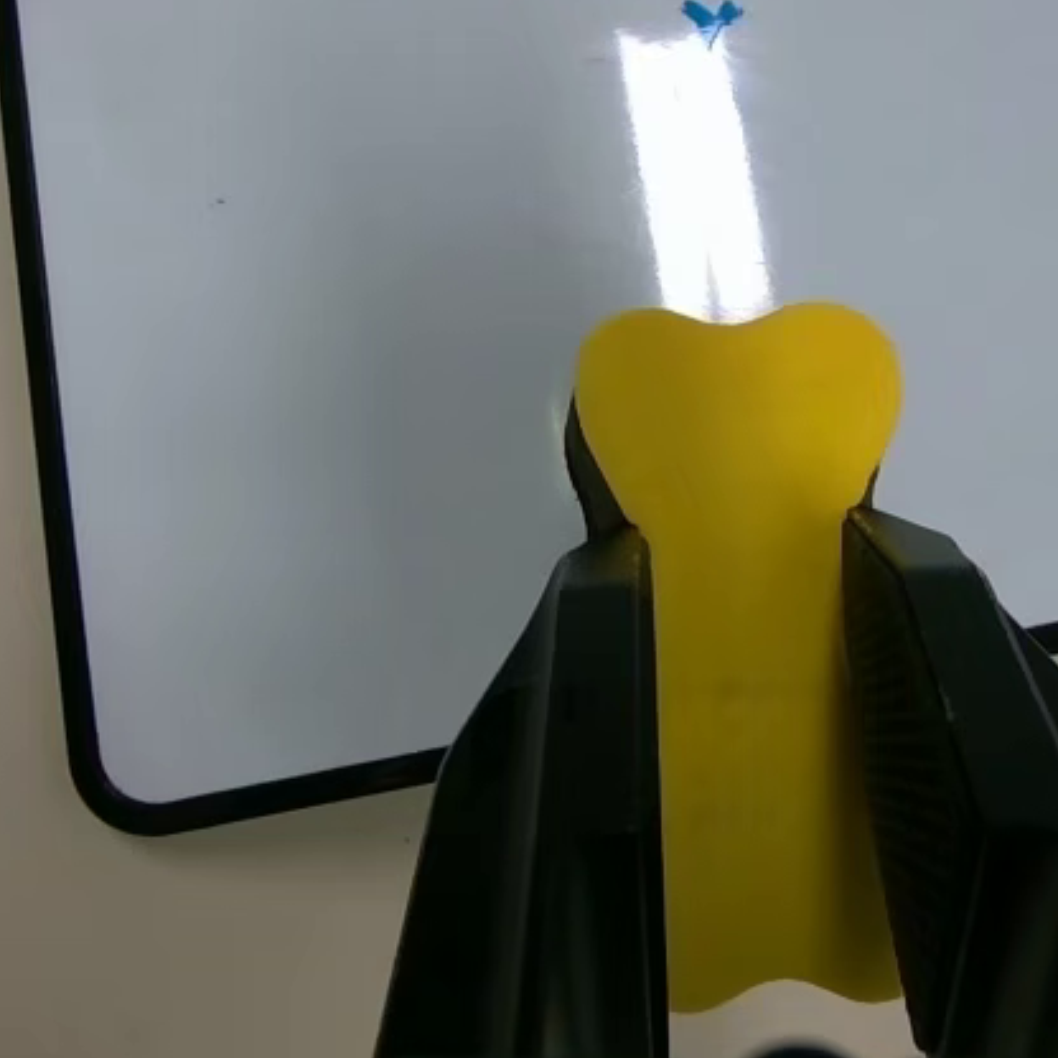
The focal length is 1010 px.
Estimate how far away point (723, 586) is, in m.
0.096
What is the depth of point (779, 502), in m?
0.098
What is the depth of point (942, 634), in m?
0.073
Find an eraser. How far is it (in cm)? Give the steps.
Position in the image: (743, 621)
Edge pixels: (736, 324), (766, 980)
Size in pixels = √((766 - 736)² + (980 - 324)²) = 657 px
Real size ≈ 6.1 cm
Depth = focal length × real size / size in pixels = 1010 × 6.1 / 657 = 9.4 cm
